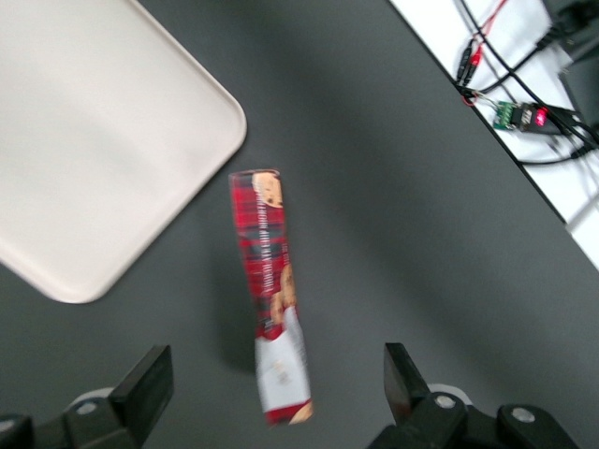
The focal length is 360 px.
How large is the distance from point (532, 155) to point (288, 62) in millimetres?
312

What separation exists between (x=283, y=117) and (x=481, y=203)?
25.6cm

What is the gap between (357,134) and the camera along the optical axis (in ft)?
1.32

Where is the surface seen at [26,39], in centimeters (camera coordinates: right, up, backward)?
(-26.3, 18.1, -34.6)

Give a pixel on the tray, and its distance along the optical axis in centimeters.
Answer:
(94,140), 36.3 centimeters

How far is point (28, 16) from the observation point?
0.34m

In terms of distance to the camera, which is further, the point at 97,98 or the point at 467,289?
the point at 467,289

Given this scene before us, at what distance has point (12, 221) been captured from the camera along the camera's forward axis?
35.9cm

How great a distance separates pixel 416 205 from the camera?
1.388ft

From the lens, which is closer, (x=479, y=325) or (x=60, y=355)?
(x=60, y=355)

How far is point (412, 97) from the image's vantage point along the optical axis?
407mm

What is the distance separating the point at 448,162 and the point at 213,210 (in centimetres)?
27.4

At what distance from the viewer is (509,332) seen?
0.46m

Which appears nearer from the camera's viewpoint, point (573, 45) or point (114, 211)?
point (114, 211)

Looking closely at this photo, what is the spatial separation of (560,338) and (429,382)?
0.19 metres

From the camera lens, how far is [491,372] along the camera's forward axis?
46.5 cm

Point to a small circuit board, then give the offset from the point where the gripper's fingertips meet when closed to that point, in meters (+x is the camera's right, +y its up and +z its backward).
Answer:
[524, 114], offset (0.271, 0.186, -0.256)

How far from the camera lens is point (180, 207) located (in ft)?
1.26

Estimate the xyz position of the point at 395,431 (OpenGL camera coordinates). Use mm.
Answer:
(22, -47, -84)
